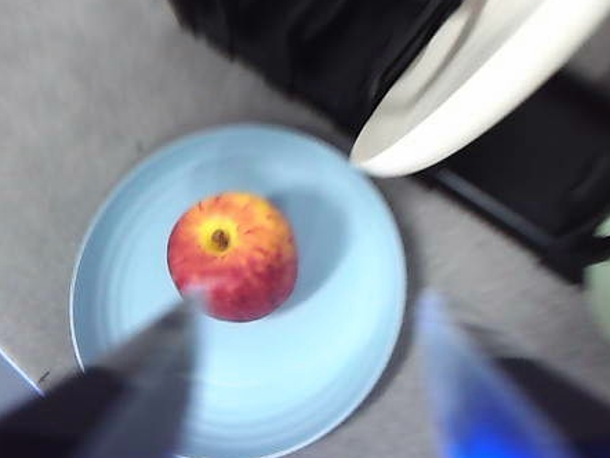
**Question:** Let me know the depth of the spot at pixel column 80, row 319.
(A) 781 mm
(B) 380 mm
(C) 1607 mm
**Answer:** (B) 380 mm

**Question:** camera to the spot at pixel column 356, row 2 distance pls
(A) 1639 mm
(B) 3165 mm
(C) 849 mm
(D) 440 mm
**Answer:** (D) 440 mm

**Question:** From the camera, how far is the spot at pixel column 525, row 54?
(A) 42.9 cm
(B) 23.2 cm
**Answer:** (B) 23.2 cm

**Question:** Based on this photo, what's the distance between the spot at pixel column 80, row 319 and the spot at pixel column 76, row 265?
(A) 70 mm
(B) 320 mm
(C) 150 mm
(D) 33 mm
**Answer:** (D) 33 mm

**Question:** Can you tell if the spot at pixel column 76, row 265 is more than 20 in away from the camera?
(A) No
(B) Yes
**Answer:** (A) No

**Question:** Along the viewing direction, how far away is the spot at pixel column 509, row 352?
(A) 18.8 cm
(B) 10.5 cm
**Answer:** (B) 10.5 cm

